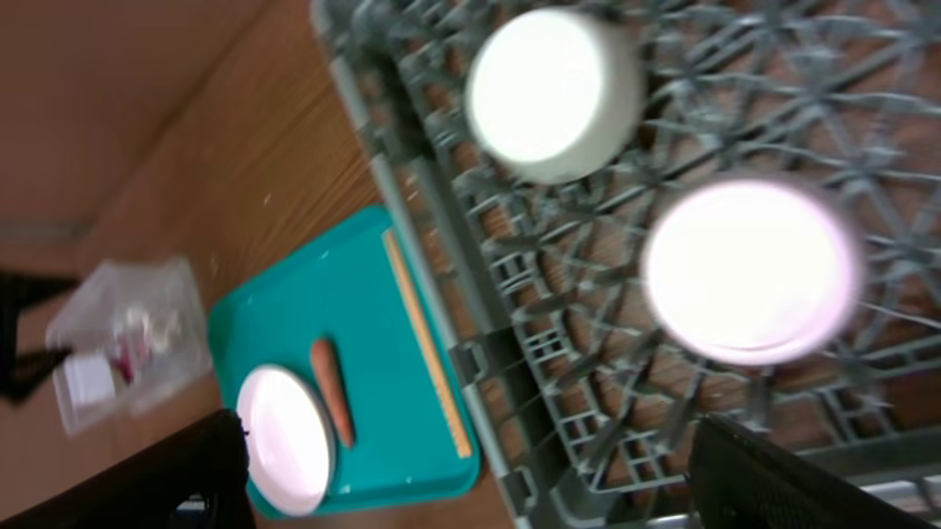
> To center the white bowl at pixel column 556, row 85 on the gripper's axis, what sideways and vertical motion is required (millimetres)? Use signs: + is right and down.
55, -48
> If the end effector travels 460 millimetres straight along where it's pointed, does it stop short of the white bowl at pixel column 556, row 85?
no
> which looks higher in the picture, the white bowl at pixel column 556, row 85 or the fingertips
the white bowl at pixel column 556, row 85
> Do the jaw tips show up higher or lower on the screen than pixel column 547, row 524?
higher
